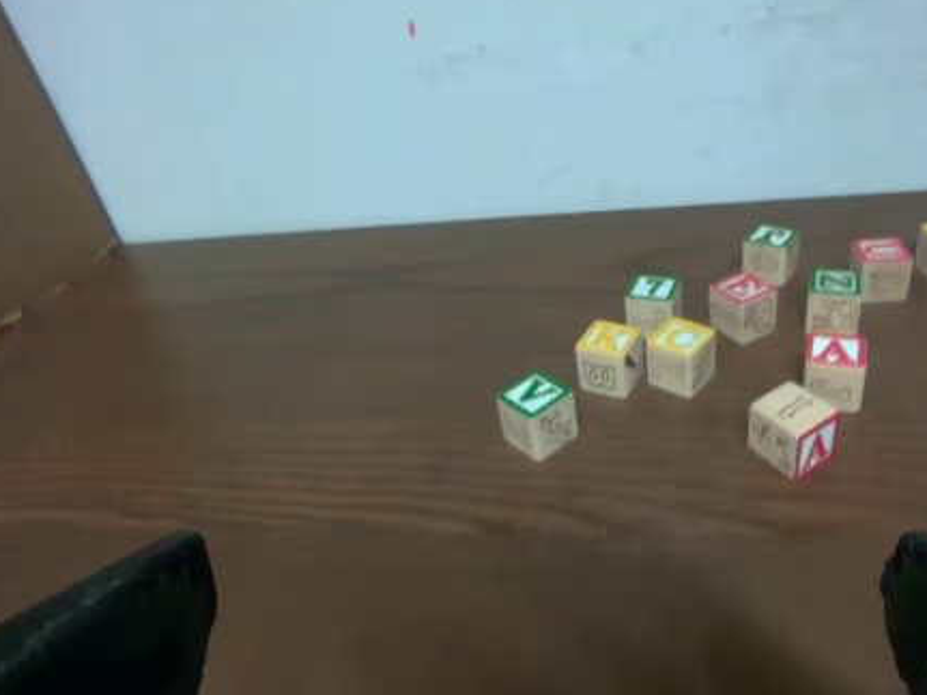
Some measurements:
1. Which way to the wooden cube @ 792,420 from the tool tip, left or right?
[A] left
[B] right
B
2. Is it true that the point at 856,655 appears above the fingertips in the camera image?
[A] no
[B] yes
A
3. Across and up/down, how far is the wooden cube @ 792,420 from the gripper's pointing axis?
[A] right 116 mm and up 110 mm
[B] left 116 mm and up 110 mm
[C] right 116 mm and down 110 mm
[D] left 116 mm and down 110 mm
C
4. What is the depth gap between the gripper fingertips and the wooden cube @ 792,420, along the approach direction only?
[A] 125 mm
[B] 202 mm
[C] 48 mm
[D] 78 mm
B
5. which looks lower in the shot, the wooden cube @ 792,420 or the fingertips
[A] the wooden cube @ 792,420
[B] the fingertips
B
